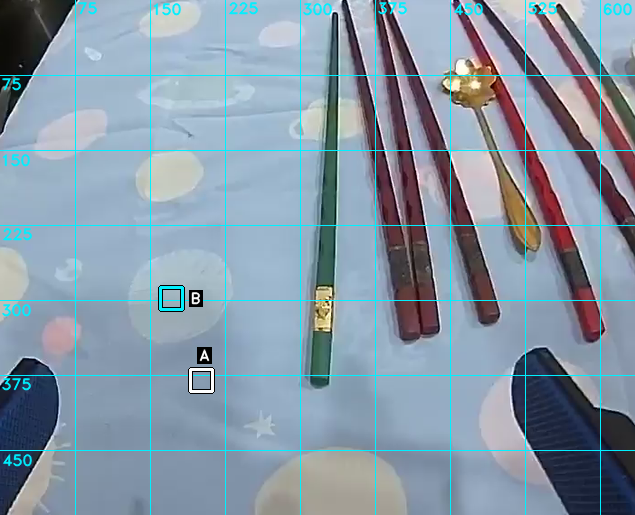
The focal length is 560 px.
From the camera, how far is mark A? About 21.0 centimetres.
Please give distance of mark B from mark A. About 4.1 centimetres.
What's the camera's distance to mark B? About 23.2 centimetres.
